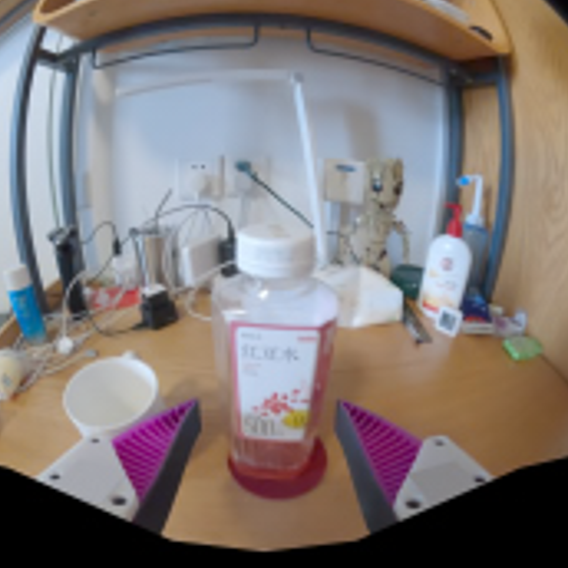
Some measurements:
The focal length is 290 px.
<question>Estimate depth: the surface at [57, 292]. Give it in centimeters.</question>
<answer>about 42.9 cm</answer>
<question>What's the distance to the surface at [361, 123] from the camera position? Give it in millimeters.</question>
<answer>about 511 mm</answer>
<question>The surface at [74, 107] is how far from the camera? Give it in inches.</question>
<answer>about 14.7 in</answer>
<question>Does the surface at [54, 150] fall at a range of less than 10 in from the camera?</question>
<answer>no</answer>
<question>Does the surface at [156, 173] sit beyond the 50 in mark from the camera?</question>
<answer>no</answer>
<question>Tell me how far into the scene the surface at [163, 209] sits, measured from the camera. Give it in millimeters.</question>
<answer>about 523 mm</answer>
